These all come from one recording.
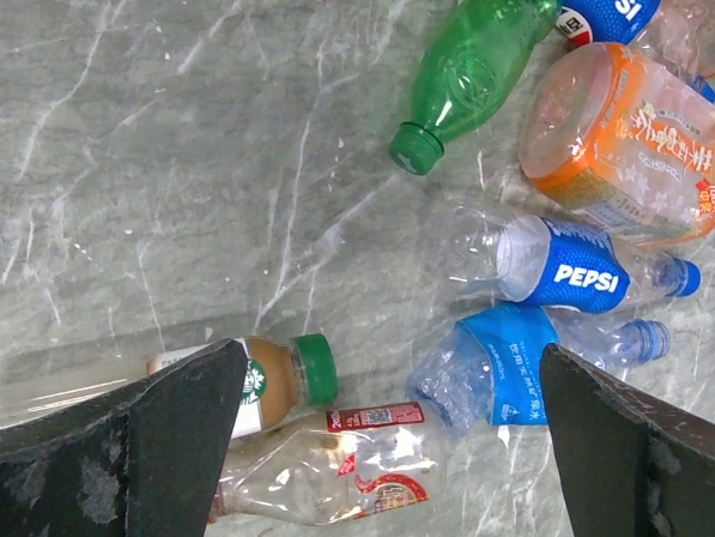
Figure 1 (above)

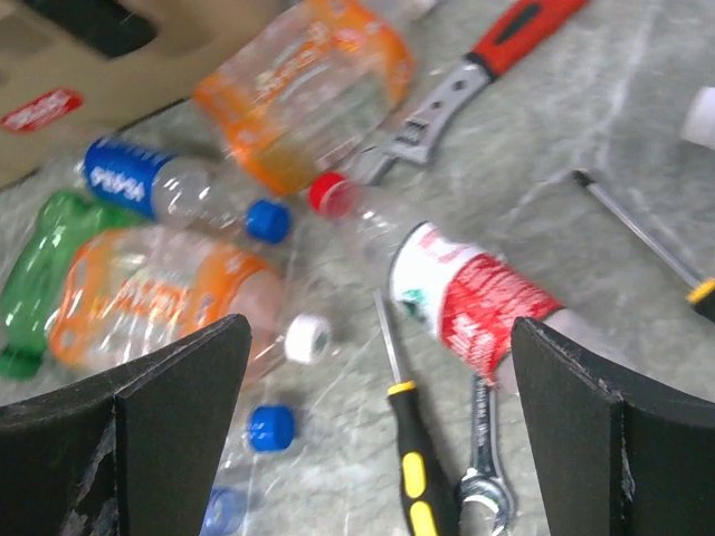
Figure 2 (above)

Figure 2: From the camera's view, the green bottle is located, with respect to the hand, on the left.
